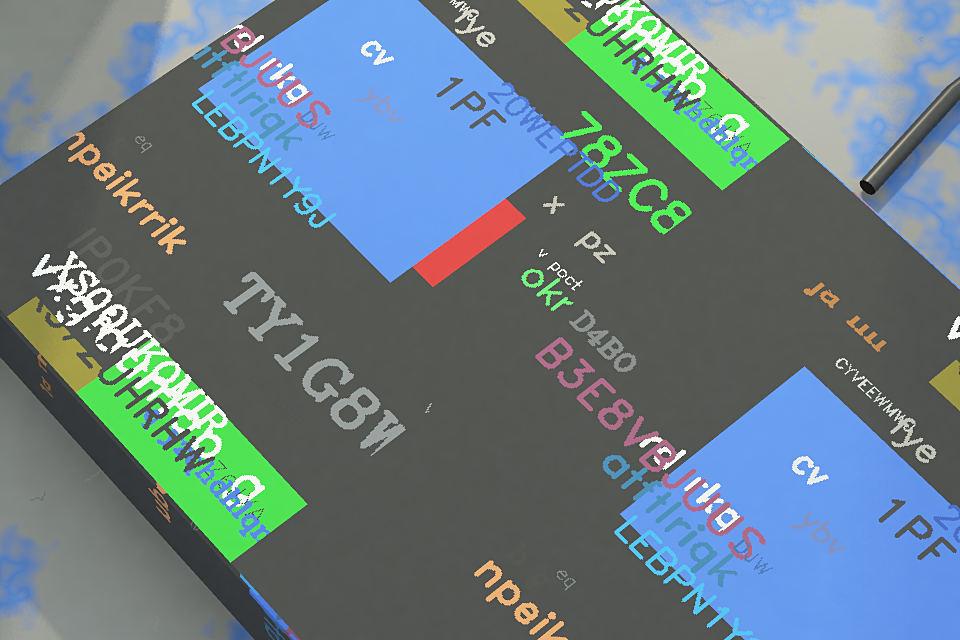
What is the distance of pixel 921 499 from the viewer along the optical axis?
23.32 inches

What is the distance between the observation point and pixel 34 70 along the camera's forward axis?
26.58 inches

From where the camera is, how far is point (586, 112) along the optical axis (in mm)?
640

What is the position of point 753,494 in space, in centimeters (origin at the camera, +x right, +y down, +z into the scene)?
(5.8, 3.7, 59.2)

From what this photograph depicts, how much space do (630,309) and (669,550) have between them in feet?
0.193

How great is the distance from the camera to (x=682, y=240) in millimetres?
623

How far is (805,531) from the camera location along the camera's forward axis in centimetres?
58.8

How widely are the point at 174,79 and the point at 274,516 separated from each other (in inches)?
4.52

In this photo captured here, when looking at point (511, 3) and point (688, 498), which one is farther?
point (511, 3)

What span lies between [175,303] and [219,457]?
0.040 m

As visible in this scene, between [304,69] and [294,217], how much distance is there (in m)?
0.040

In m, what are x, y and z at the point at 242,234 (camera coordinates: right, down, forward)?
(-0.053, -0.019, 0.621)

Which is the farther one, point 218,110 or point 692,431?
point 218,110

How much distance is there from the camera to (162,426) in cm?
59.6

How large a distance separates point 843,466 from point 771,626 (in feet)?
0.135

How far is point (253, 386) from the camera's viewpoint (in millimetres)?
602

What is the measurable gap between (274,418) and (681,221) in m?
0.103

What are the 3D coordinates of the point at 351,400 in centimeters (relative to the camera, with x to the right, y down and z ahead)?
(-2.8, 1.7, 60.1)

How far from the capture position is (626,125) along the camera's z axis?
63.8 cm

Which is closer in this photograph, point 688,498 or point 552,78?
point 688,498

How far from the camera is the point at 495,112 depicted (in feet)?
2.098
